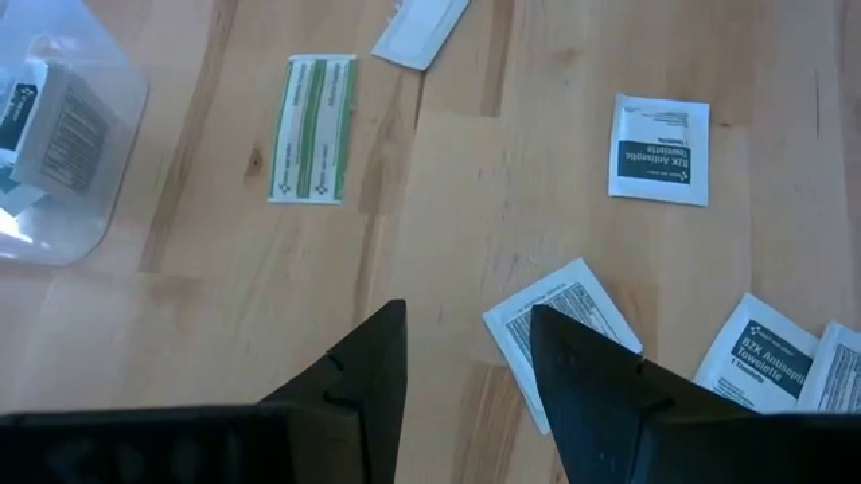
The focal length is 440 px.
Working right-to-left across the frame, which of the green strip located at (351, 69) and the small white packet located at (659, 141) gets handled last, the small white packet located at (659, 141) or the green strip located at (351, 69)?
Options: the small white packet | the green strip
the green strip
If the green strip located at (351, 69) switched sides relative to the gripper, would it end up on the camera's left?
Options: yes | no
no
